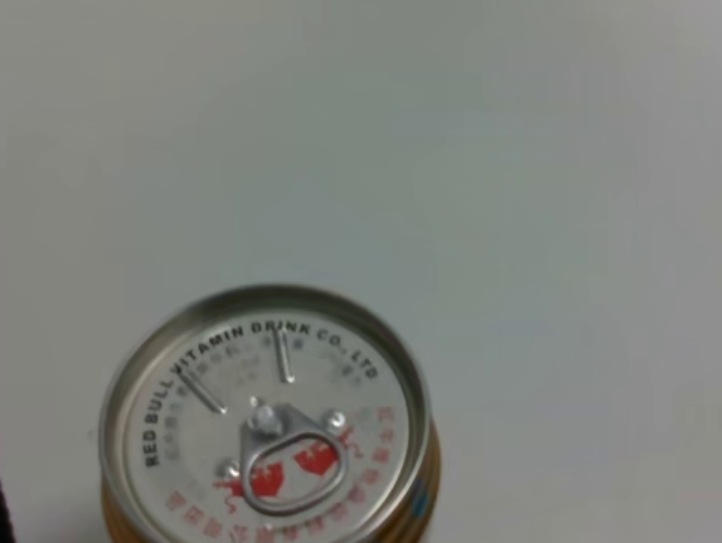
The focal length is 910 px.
Can you tell how far the spot at pixel column 323, row 377 is from the camera? Report lengths in cm.
Answer: 16.6cm
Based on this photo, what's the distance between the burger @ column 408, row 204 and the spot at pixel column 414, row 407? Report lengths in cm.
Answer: Not in the image
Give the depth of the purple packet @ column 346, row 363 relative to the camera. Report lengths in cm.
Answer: Not visible
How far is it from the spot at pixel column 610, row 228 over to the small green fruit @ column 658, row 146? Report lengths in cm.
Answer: Not in frame
Please compute the straight-line distance between the gold-orange can @ column 271, row 436 and the spot at pixel column 425, row 465. Report lengths in cm.
Answer: 2.7cm
